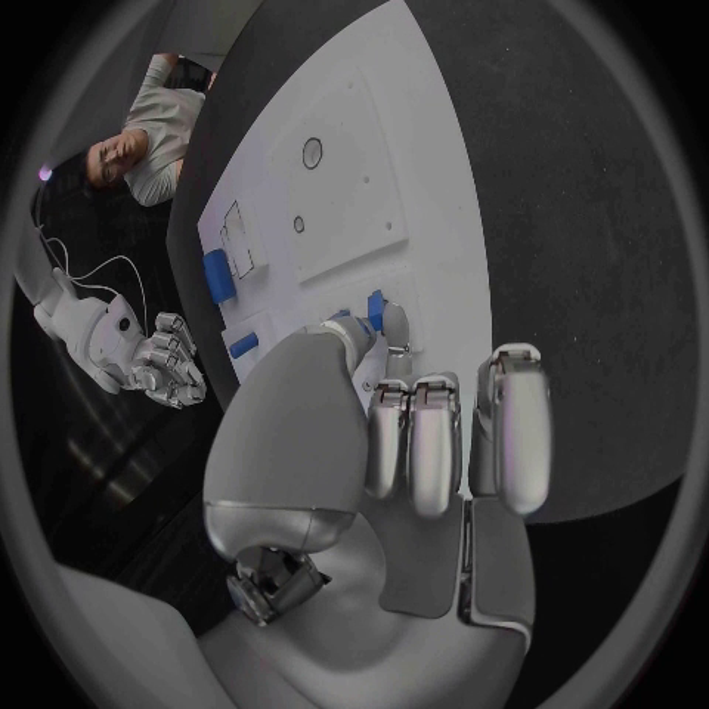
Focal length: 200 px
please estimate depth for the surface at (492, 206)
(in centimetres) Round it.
9
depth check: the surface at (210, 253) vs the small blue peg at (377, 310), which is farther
surface at (210, 253)
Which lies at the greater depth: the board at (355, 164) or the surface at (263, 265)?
surface at (263, 265)
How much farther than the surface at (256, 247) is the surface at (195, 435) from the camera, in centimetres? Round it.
70
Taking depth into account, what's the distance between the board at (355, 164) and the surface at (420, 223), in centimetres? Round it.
6
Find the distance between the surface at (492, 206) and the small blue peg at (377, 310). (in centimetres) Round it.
9
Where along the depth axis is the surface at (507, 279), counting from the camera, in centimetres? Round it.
10
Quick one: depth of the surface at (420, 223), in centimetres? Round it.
12
